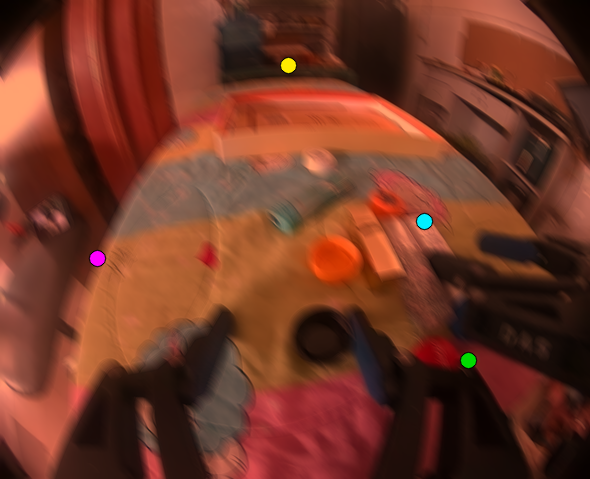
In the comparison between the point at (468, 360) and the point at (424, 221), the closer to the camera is the point at (468, 360).
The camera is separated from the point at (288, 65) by 102.9 cm.
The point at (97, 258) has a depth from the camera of 46.2 cm.
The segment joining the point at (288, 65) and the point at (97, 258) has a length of 137.6 cm.
